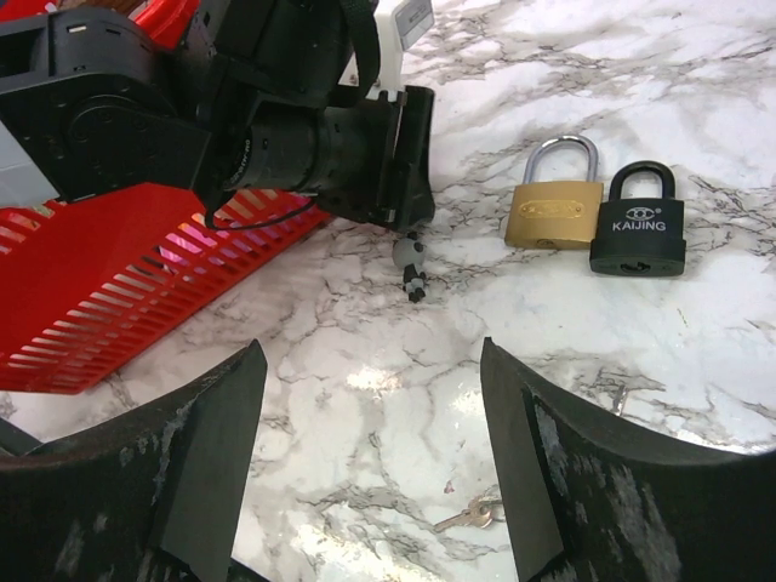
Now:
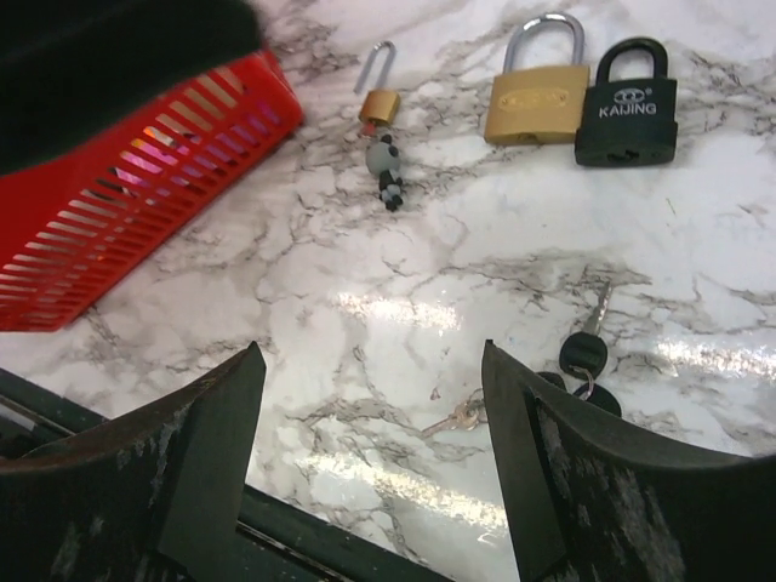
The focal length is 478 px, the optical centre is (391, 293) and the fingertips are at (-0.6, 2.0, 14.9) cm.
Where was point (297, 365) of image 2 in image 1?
[312, 447]
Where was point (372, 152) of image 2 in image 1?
[399, 245]
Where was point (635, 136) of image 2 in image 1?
[647, 249]
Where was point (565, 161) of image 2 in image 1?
[581, 268]
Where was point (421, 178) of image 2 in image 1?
[443, 273]
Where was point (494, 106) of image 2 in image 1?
[514, 212]
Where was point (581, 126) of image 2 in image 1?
[595, 237]
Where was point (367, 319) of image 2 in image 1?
[385, 406]
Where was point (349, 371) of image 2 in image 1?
[364, 457]
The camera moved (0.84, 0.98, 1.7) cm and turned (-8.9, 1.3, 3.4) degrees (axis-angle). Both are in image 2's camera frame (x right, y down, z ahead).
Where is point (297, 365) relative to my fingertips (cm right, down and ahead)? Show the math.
Same point in image 1: (312, 447)
Lens distortion: small
With the camera's turn undone = (312, 447) rotated by (8.9, -1.3, -3.4) degrees = (311, 373)
Disparity in x = 311 − 297 = 14 px
Pixels from centre = 311 − 391 = -80 px
Depth = (focal length × move right − pixels from centre × move ahead) / disparity = (478 × 0.84 − (-80) × 1.7) / 14 = (401.52 − (-136)) / 14 = 537.52 / 14 = 38.4 cm
Right of the camera = (x − centre x) × depth / focal length = (297 − 391) × 38.4 / 478 = -7.6 cm
Down from the camera = (y − centre y) × depth / focal length = (365 − 293) × 38.4 / 478 = 5.8 cm
From the fingertips = (right, down, depth) − fingertips = (-7.6, 5.8, 38.4) − (-0.6, 2.0, 14.9) = (-7.0, 3.8, 23.5) cm
Would closing now pinch that exact spot? no
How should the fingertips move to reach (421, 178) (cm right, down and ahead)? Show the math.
Same point in image 1: (443, 273)
Lens distortion: small
With the camera's turn undone = (443, 273) rotated by (8.9, -1.3, -3.4) degrees = (429, 195)
Disparity in y = 195 − 178 = 17 px
Pixels from centre = 195 − 293 = -98 px
Depth = (focal length × move down − pixels from centre × move ahead) / disparity = (478 × 0.98 − (-98) × 1.7) / 17 = (468.44 − (-166.6)) / 17 = 635.04 / 17 = 37.4 cm
Right of the camera = (x − centre x) × depth / focal length = (421 − 391) × 37.4 / 478 = 2.3 cm
Down from the camera = (y − centre y) × depth / focal length = (178 − 293) × 37.4 / 478 = -9.0 cm
From the fingertips = (right, down, depth) − fingertips = (2.3, -9.0, 37.4) − (-0.6, 2.0, 14.9) = (2.9, -11.0, 22.5) cm
Would closing now pinch that exact spot? no
